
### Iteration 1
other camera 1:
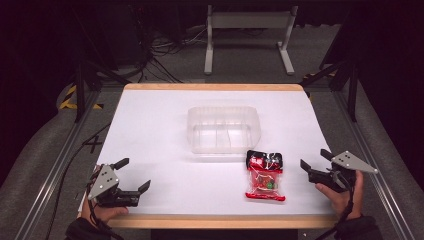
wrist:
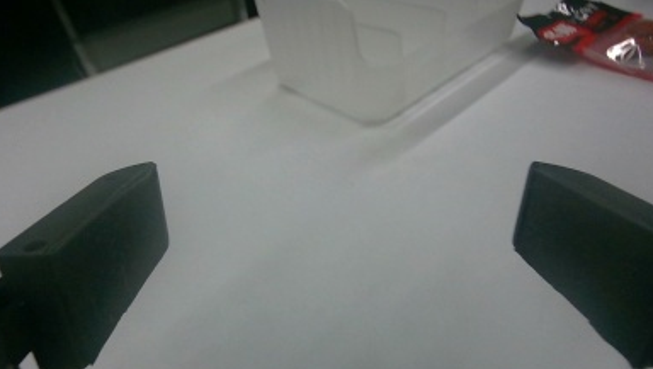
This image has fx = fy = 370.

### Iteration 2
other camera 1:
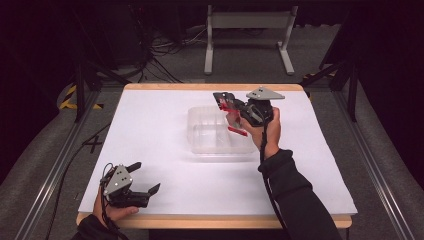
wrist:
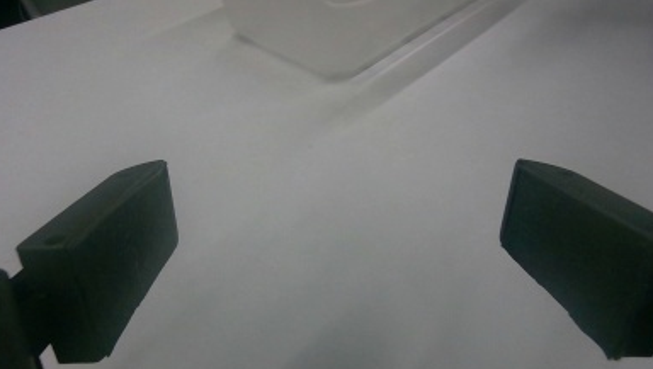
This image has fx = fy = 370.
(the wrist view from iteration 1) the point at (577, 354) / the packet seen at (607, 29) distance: 32.3 centimetres
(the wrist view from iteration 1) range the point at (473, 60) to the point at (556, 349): 26.2 centimetres
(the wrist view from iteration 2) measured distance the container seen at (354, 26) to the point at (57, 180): 19.3 centimetres
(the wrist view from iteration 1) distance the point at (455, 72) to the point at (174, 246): 26.5 centimetres
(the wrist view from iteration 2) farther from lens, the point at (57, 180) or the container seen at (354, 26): The container seen at (354, 26)
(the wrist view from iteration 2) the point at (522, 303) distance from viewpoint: 14.2 centimetres
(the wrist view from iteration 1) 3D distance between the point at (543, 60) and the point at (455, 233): 25.4 centimetres
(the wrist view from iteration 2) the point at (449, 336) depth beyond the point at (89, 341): 6.8 centimetres
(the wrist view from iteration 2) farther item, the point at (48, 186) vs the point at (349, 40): The point at (349, 40)
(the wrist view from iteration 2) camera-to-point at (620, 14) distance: 31.2 centimetres
